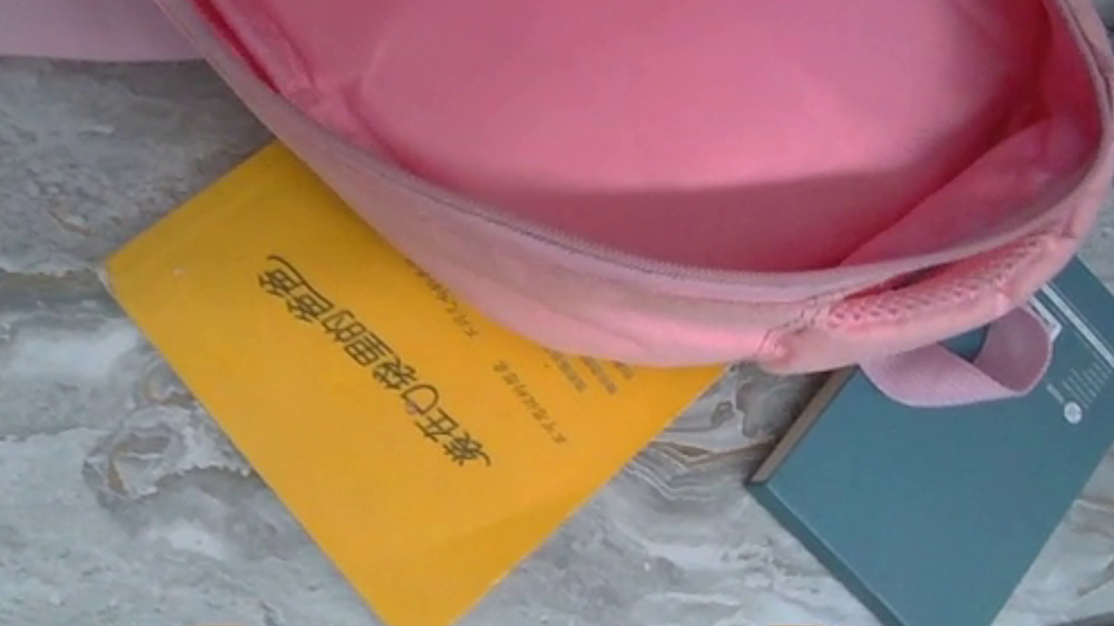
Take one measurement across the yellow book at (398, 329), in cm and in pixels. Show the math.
Real span ≈ 14.2 cm
Endpoints: (244, 162), (570, 515)
Span in the image = √((570 - 244)² + (515 - 162)²) = 481 px
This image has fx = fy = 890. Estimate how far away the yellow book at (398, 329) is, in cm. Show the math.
Depth = focal length × real span / span in the image = 890 × 14.2 / 481 = 26.3 cm
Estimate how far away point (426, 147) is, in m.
0.24
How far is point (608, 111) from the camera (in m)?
0.24
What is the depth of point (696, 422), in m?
0.29
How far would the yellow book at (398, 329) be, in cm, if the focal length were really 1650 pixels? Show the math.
Depth = focal length × real span / span in the image = 1650 × 14.2 / 481 = 48.7 cm
